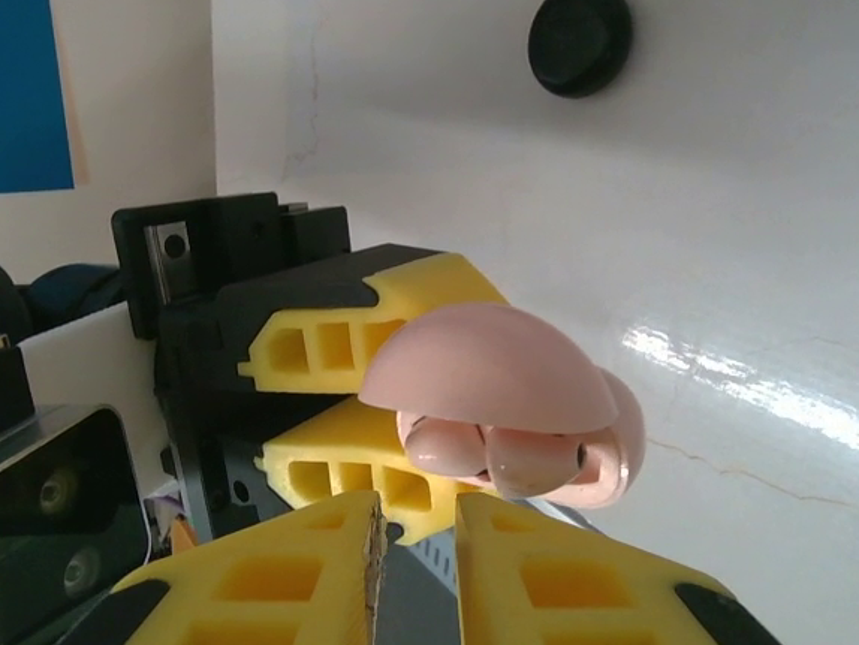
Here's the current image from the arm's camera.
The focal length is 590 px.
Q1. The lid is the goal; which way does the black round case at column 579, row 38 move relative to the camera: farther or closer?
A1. Closer.

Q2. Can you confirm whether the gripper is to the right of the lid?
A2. No.

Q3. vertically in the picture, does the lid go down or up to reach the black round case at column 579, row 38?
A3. Up.

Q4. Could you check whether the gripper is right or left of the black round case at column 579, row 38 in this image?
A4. Left.

